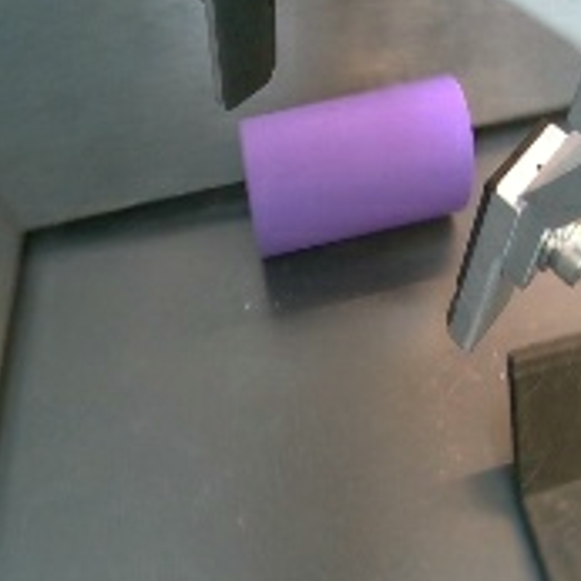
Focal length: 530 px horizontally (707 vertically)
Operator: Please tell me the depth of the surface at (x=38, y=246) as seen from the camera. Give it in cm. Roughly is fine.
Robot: The depth of the surface at (x=38, y=246) is 28cm.
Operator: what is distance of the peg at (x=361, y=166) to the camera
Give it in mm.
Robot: Looking through the camera, the peg at (x=361, y=166) is about 226mm away.
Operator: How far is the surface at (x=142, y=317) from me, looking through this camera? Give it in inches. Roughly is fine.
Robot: From the lens, the surface at (x=142, y=317) is about 10in away.
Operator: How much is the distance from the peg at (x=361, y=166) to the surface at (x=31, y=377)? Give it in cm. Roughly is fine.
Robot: Measured point to point, the peg at (x=361, y=166) and the surface at (x=31, y=377) are 16cm apart.
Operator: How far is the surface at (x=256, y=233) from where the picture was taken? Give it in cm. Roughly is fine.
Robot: The z-distance from the camera to the surface at (x=256, y=233) is 23cm.
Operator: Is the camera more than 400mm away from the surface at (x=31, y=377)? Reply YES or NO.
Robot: NO
